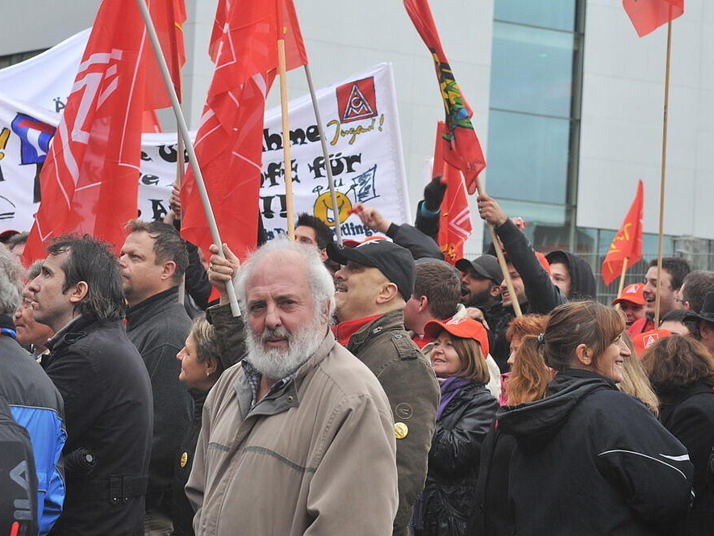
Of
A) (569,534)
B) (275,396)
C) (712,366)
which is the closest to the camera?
(275,396)

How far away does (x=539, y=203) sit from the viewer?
22341 millimetres

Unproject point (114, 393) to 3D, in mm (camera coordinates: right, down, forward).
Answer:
(-1028, 533, 4807)

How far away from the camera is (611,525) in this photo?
13.6 ft

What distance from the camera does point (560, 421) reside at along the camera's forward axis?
4297 mm

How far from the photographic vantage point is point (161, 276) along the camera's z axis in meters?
6.06

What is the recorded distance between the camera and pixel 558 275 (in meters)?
7.69

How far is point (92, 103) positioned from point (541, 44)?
17.3 metres

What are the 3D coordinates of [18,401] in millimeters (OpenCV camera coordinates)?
(-1186, 467, 3963)

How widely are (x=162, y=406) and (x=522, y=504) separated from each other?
6.68ft

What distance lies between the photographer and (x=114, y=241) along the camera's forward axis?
6.29 m

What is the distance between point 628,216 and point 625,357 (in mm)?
7346

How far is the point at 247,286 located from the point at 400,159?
563cm

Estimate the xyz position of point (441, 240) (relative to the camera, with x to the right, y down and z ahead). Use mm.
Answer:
(693, -221, 9228)

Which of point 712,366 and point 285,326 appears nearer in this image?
point 285,326

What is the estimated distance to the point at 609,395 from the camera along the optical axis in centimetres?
429

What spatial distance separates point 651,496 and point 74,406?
235 cm

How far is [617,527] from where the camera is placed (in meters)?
4.15

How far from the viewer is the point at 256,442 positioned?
11.3 ft

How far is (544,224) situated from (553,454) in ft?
60.3

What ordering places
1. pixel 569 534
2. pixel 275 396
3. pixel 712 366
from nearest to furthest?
1. pixel 275 396
2. pixel 569 534
3. pixel 712 366

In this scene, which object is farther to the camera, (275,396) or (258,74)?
(258,74)

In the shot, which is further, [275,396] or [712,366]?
[712,366]
